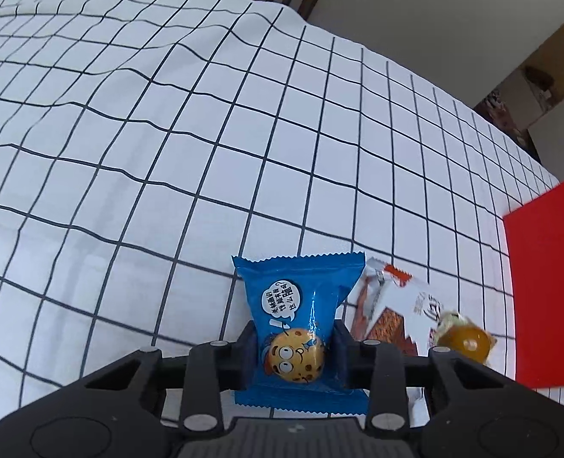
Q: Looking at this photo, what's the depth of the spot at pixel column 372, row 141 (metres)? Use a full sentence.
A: Along the camera's viewing axis, the spot at pixel column 372, row 141 is 0.286 m out.
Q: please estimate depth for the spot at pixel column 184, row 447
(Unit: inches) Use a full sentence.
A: Seen from the camera, the spot at pixel column 184, row 447 lies at a depth of 1.9 in.
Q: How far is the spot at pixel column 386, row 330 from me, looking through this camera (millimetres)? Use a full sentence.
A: Measured from the camera, the spot at pixel column 386, row 330 is 183 mm away.
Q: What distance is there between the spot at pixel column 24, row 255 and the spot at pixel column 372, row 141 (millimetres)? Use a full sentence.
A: Going straight from the spot at pixel column 24, row 255 to the spot at pixel column 372, row 141 covers 298 mm.
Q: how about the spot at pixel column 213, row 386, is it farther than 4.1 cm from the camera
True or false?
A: True
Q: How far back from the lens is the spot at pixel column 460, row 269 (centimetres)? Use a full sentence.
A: In camera coordinates, the spot at pixel column 460, row 269 has a depth of 26.0 cm.
